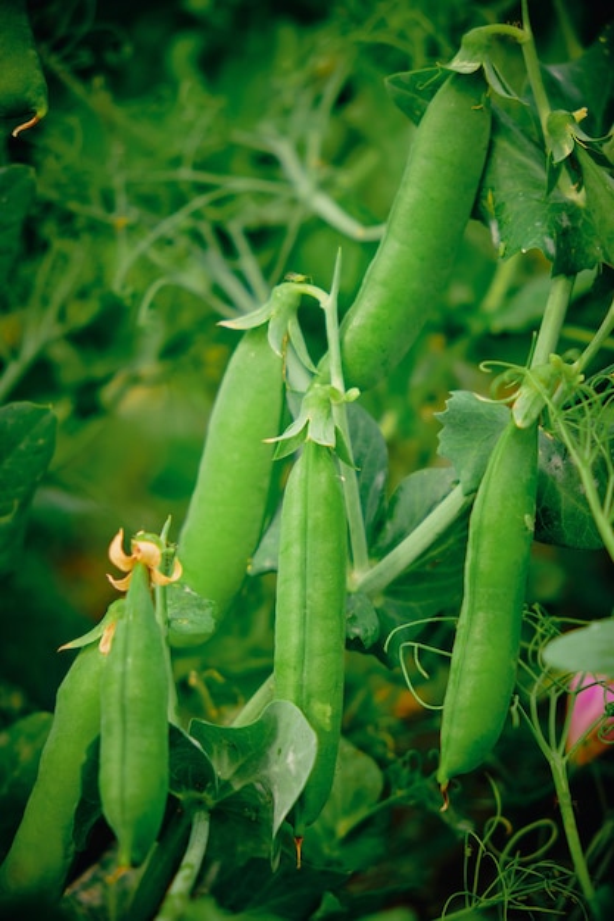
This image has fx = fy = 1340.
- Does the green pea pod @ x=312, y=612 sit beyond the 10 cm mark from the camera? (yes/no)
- Yes
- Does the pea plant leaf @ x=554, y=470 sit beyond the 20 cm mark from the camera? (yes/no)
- Yes
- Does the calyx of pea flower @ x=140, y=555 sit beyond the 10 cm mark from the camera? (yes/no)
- Yes
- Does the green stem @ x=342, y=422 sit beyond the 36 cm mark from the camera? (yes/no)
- No
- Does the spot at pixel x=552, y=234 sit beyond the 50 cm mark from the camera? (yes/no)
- No
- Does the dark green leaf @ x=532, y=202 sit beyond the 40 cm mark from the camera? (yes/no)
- No
